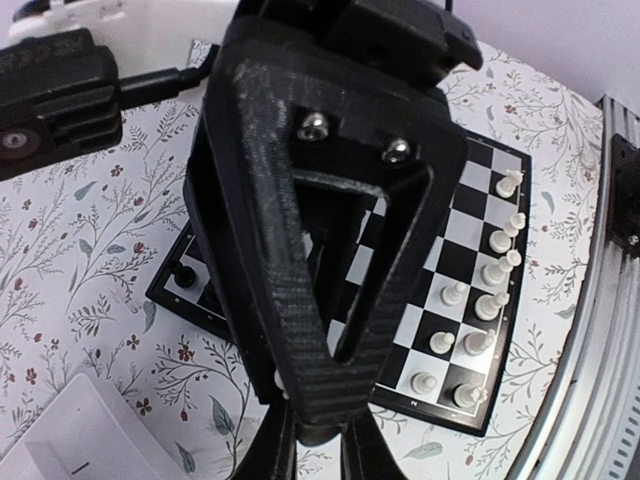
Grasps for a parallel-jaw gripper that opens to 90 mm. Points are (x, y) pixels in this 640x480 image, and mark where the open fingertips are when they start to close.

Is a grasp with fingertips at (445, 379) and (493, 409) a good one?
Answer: Yes

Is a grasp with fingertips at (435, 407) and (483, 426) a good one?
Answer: No

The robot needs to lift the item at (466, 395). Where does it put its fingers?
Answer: [[444, 386], [491, 404]]

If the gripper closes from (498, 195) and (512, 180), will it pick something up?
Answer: Yes

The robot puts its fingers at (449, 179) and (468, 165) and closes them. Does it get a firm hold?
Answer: No

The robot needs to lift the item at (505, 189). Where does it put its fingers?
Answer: [[494, 186], [518, 188]]

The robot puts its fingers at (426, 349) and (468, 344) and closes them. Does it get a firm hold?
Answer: No

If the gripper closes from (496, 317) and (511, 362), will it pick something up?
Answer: No

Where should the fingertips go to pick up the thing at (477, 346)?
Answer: [[466, 320], [483, 366]]

